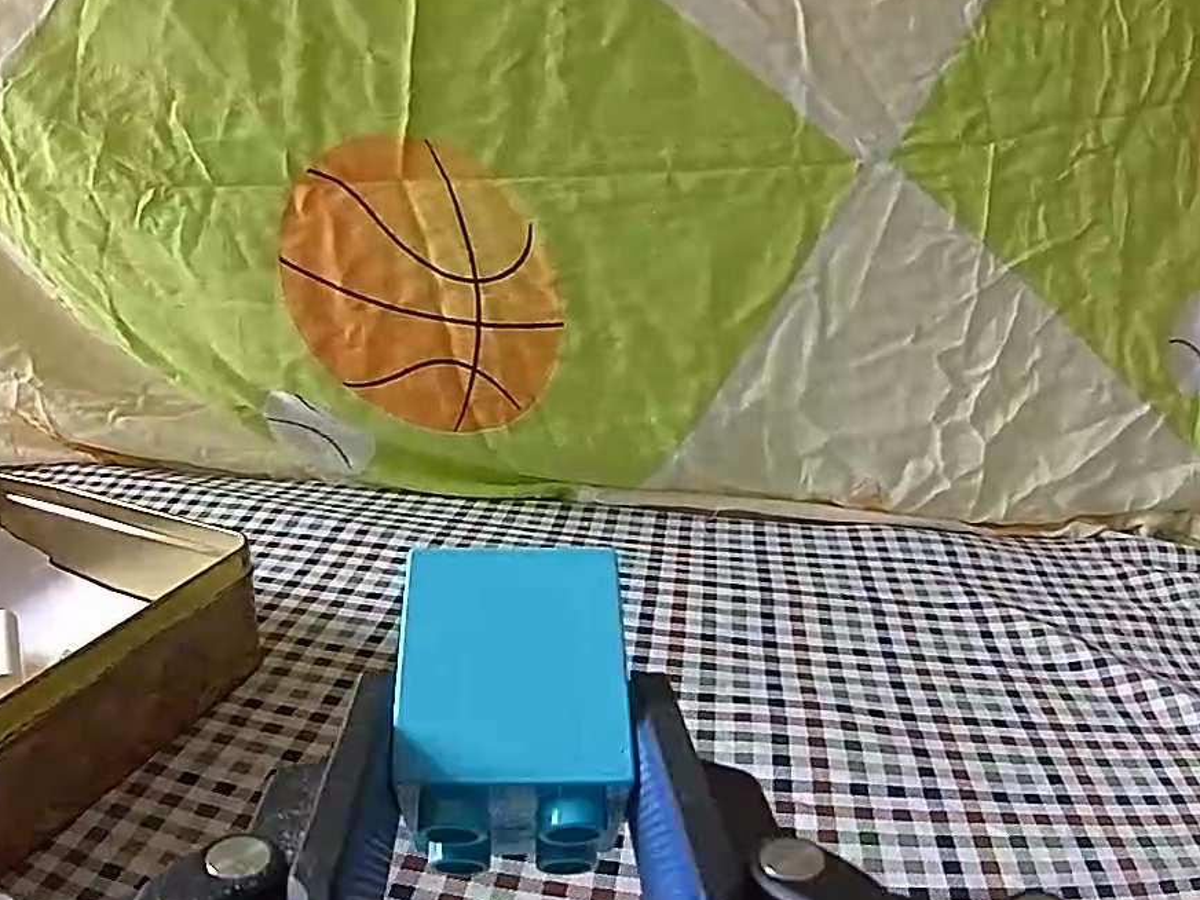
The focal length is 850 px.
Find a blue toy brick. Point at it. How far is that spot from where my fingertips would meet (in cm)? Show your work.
Where the fingertips would meet: pixel (513, 711), depth ≈ 12.9 cm
Blue toy brick: pixel (512, 668), depth ≈ 11.3 cm
Ahead = object depth - fingertip depth = 11.3 - 12.9 = -1.6 cm
Right of the fingertips ≈ 0.0 cm
Down from the fingertips ≈ -1.1 cm
Straight-line distance = sqrt(ahead^2 + right^2 + down^2) = sqrt((-1.6)^2 + 0.0^2 + (-1.1)^2) = 1.9 cm
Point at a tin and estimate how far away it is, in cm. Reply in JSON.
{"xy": [58, 736], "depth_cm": 22.2}
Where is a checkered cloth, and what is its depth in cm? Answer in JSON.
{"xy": [980, 743], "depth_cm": 27.5}
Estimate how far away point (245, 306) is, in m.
0.448
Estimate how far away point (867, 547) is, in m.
0.438
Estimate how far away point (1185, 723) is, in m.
0.267
